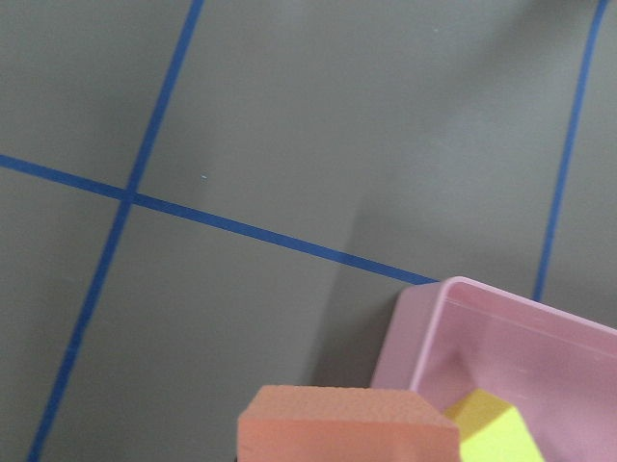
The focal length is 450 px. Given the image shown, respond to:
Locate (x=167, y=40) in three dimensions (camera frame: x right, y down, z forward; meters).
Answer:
(-0.129, -0.175, 0.407)

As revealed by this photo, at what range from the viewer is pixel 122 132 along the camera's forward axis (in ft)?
1.297

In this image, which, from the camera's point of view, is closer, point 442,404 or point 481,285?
point 481,285

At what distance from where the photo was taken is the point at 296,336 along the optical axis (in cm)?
40.6

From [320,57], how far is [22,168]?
0.284 metres

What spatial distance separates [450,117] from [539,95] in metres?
0.103

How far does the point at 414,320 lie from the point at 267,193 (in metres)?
0.170

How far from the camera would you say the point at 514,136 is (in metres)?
0.455

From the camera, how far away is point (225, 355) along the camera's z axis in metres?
0.396

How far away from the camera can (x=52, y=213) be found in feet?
1.252

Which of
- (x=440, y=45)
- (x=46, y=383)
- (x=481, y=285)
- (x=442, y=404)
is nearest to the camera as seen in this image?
(x=481, y=285)

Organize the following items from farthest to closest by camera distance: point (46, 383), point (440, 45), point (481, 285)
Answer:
point (440, 45), point (46, 383), point (481, 285)

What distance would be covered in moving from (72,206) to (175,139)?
0.105 meters

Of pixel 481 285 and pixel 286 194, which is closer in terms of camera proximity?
pixel 481 285

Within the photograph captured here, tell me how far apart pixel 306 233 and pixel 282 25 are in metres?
0.200

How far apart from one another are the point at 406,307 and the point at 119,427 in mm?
265

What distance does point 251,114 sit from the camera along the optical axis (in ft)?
1.360

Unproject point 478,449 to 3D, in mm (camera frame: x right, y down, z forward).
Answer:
(138, 175, 362)

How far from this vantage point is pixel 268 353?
0.401 meters

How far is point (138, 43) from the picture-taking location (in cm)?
40.3

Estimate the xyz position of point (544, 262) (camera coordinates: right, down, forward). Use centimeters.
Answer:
(23.8, 3.0, 45.1)

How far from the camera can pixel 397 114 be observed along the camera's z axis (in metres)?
0.437

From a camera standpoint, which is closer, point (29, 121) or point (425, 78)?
point (29, 121)
